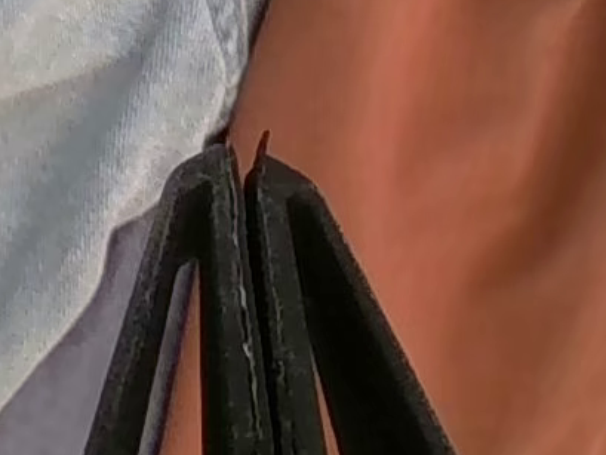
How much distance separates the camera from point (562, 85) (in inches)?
13.22

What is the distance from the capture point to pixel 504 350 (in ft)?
1.159

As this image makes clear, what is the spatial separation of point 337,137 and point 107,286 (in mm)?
80

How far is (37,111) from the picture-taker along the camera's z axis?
0.251 metres

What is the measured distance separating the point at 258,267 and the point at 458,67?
21.6 cm

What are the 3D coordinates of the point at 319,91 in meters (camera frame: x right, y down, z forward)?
(0.003, -0.038, 0.269)

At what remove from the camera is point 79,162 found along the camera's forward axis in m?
0.254

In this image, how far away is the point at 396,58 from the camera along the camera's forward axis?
283 mm

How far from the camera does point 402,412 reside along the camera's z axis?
92 mm

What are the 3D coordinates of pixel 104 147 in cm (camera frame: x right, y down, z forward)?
(-5.3, -2.1, 25.2)

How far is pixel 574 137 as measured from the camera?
34.1 centimetres

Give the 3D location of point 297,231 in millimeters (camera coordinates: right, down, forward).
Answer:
(-1, 0, 113)

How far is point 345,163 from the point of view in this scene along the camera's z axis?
0.908 feet

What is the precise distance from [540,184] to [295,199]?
24.0 centimetres

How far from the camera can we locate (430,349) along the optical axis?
0.342 m
